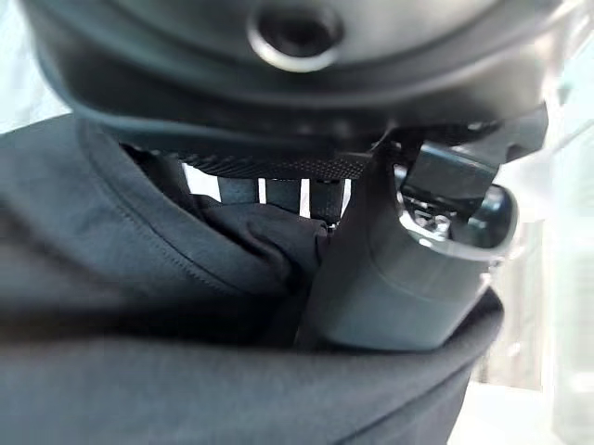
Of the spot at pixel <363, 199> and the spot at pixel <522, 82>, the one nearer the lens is the spot at pixel <522, 82>.
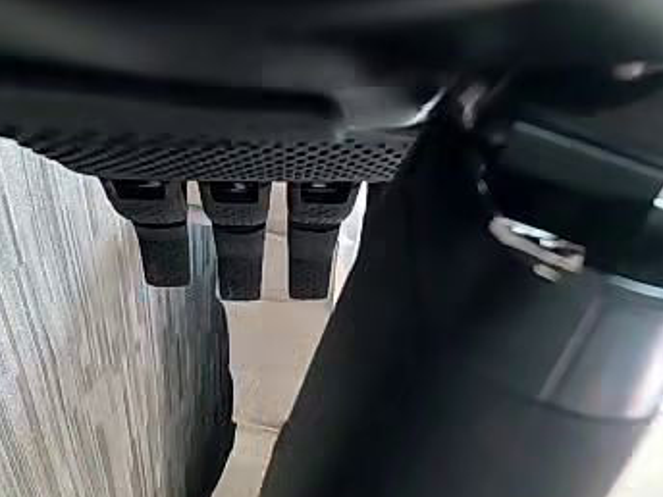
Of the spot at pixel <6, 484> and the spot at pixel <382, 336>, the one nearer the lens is the spot at pixel <382, 336>.
